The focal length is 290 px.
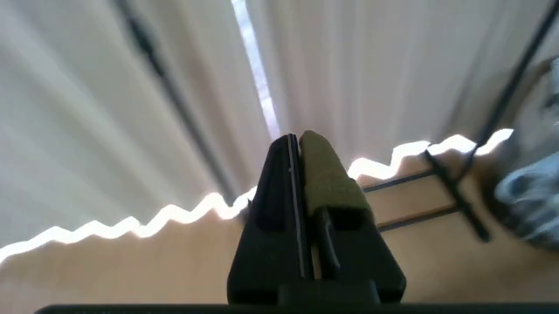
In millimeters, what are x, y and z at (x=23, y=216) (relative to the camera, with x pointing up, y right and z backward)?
(-230, -1002, -1099)

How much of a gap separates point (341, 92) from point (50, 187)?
3.426 feet

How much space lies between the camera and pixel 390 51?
0.772m

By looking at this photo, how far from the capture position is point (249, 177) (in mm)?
1131

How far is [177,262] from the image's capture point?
43.57 inches

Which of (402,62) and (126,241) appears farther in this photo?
(126,241)

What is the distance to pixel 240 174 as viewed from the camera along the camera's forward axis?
3.580 feet

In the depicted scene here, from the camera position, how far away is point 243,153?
3.376ft

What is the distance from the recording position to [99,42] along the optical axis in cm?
66.2

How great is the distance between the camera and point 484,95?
97.3 centimetres

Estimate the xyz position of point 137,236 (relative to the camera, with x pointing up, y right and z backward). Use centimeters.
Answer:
(-33.9, -60.9, -121.5)

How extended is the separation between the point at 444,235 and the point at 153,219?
1.142 m

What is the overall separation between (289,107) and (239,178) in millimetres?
391

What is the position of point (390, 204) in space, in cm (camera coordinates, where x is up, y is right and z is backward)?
(-17.8, 42.5, -108.5)

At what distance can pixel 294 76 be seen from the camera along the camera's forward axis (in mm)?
788

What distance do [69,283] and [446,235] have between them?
145.9cm

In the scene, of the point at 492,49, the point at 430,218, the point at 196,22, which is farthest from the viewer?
the point at 430,218

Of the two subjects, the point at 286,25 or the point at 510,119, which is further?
the point at 510,119

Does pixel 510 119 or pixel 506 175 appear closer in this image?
pixel 506 175

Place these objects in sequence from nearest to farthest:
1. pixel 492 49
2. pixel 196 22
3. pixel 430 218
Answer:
pixel 196 22
pixel 492 49
pixel 430 218

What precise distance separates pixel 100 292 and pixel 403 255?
113.9 cm

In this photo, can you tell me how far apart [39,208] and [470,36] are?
1.575 meters

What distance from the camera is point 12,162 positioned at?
876 millimetres
